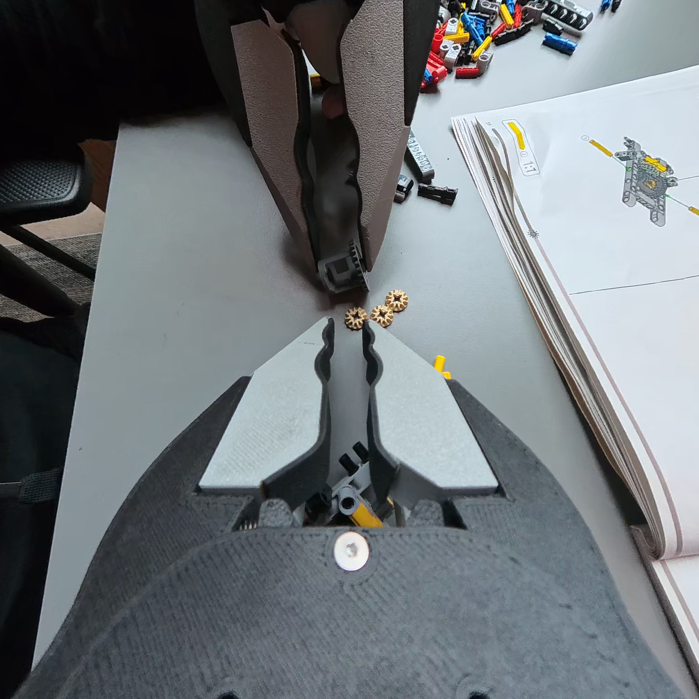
pixel column 522, row 40 camera depth: 22.2 cm.
pixel column 364, row 411 distance to camera: 15.2 cm.
distance camera to pixel column 335, row 379: 15.8 cm.
true distance pixel column 242, row 30 to pixel column 287, row 330: 12.7 cm.
pixel column 51, row 516 z-depth: 17.3 cm.
pixel column 293, row 217 camera range: 14.6 cm.
distance pixel column 335, row 379 to pixel column 293, row 217: 8.5 cm.
viewer distance to pixel column 287, row 330: 16.7 cm.
